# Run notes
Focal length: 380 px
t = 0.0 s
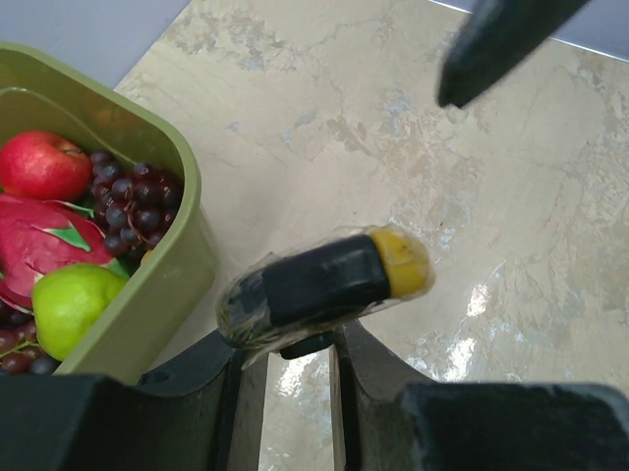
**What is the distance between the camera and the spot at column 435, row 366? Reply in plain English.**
From the look of it, the spot at column 435, row 366 is 38.0 centimeters from the camera.

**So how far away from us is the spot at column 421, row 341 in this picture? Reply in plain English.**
From the lens, the spot at column 421, row 341 is about 38.9 centimeters away.

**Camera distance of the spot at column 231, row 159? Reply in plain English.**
The range from the camera to the spot at column 231, row 159 is 47.1 centimeters.

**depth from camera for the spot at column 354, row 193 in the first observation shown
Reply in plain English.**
Seen from the camera, the spot at column 354, row 193 in the first observation shown lies at a depth of 45.3 centimeters.

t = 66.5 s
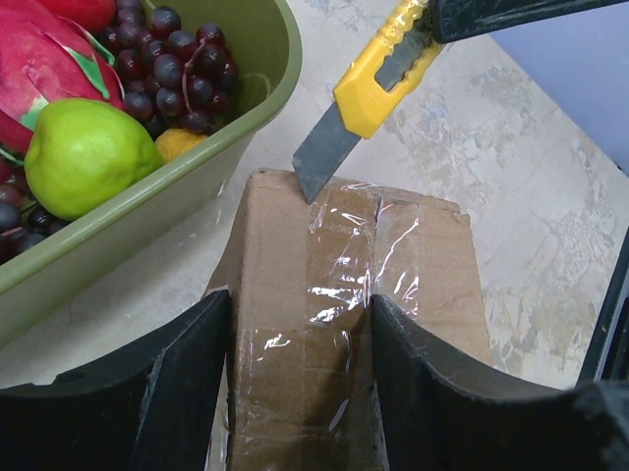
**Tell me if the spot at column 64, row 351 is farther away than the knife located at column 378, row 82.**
Yep

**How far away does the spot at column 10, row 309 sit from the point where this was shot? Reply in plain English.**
The spot at column 10, row 309 has a depth from the camera of 19.3 centimeters.

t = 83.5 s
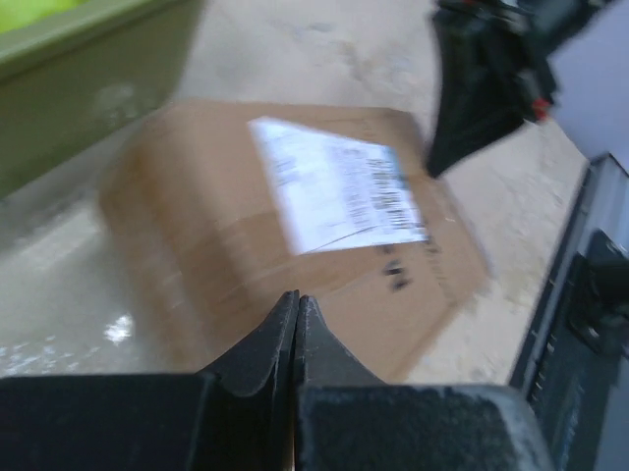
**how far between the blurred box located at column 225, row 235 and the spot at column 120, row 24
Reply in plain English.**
Straight-line distance, the blurred box located at column 225, row 235 to the spot at column 120, row 24: 11.6 centimeters.

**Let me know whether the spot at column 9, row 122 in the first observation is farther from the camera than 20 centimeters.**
Yep

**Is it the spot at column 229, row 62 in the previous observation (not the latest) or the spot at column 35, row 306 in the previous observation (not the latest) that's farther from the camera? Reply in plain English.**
Checking the spot at column 229, row 62 in the previous observation (not the latest) against the spot at column 35, row 306 in the previous observation (not the latest), the farther from the camera turns out to be the spot at column 229, row 62 in the previous observation (not the latest).

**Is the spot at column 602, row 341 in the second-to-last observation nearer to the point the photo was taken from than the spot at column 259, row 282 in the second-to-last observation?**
Nope

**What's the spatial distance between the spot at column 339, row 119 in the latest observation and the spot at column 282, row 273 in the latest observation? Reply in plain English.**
A string stretched from the spot at column 339, row 119 in the latest observation to the spot at column 282, row 273 in the latest observation would measure 13.2 centimeters.

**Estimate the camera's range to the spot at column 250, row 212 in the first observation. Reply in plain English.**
The photo places the spot at column 250, row 212 in the first observation at a depth of 44.3 centimeters.

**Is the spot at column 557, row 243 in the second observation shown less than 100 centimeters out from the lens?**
Yep

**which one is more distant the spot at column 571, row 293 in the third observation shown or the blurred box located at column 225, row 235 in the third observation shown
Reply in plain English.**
Looking at the spot at column 571, row 293 in the third observation shown and the blurred box located at column 225, row 235 in the third observation shown, the one further back is the spot at column 571, row 293 in the third observation shown.

